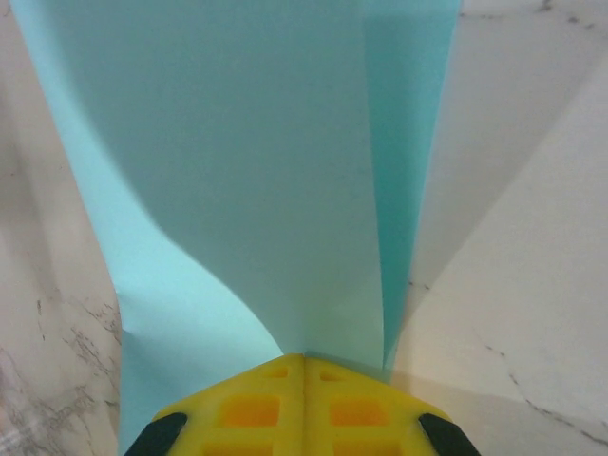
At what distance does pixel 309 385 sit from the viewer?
0.074 m

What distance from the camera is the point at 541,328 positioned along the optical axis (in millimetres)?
63

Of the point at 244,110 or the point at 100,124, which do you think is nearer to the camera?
the point at 244,110

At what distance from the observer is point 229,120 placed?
0.296ft

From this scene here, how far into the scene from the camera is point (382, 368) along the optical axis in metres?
0.081

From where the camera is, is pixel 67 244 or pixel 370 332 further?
pixel 67 244

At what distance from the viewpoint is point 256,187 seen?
0.090 m

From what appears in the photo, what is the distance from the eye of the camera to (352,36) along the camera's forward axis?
0.228 ft

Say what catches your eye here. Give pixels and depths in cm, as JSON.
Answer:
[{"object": "teal paper", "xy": [238, 161], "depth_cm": 9.2}, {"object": "bench", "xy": [513, 238], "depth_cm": 6.4}]

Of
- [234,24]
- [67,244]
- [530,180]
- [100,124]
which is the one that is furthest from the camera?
[67,244]

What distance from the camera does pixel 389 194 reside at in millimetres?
73

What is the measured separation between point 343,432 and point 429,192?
44mm

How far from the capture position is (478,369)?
70 mm

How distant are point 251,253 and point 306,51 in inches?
1.90

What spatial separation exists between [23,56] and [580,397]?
20.9cm

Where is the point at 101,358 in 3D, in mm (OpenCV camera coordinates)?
(-85, 53, 155)

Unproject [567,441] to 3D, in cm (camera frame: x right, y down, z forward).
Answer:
(4.5, 3.6, 6.4)

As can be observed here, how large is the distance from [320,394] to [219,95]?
0.071m
